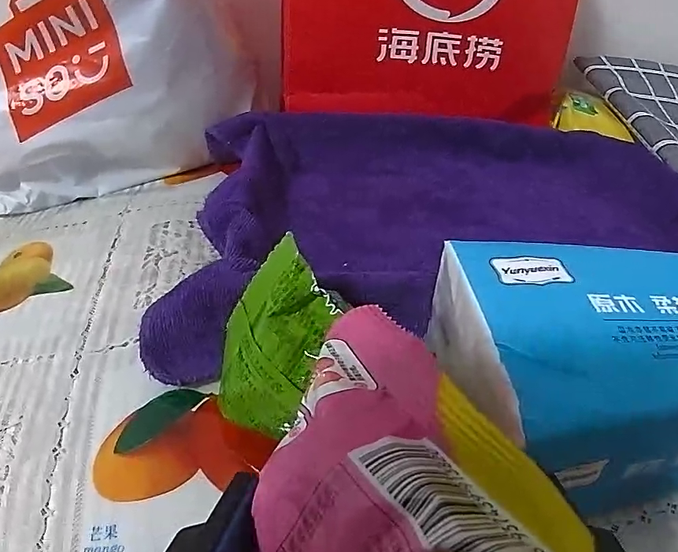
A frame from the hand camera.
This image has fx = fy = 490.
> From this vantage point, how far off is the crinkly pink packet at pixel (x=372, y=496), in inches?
2.9
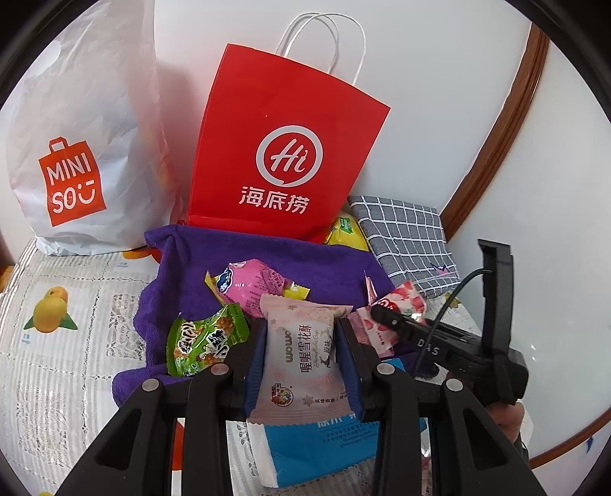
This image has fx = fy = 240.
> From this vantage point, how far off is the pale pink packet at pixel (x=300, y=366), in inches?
3.9
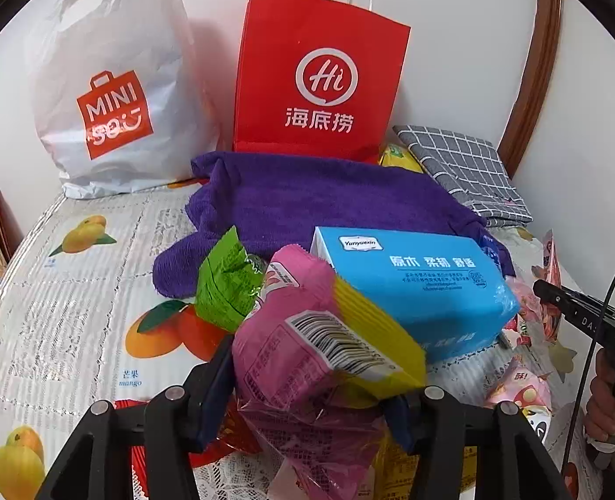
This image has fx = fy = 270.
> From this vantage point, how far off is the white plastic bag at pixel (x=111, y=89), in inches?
8.0
